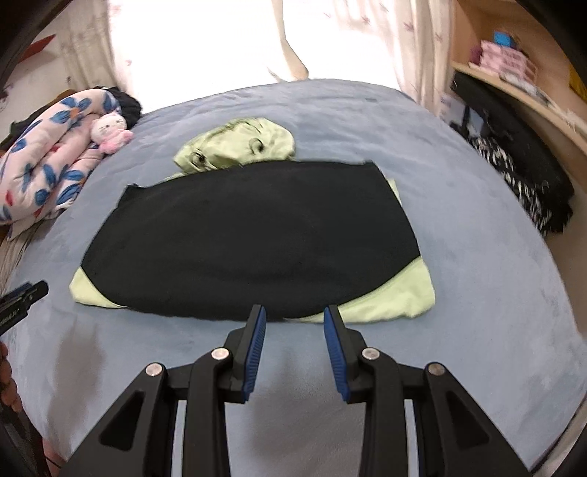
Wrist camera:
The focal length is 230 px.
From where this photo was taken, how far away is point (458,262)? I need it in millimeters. About 262 millimeters
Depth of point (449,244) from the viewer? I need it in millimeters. About 283 millimeters
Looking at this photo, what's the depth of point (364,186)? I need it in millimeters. About 350 millimeters
